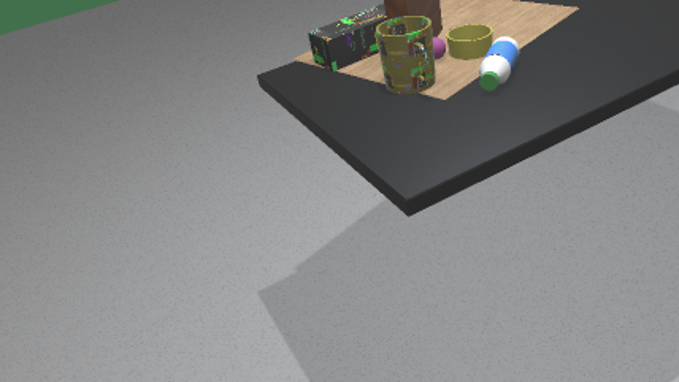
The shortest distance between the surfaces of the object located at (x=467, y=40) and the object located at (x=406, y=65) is 2.8 inches.
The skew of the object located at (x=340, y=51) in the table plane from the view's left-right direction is 32 deg.
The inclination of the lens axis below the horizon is 35 deg.
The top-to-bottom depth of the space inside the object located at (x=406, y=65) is 4.2 inches.
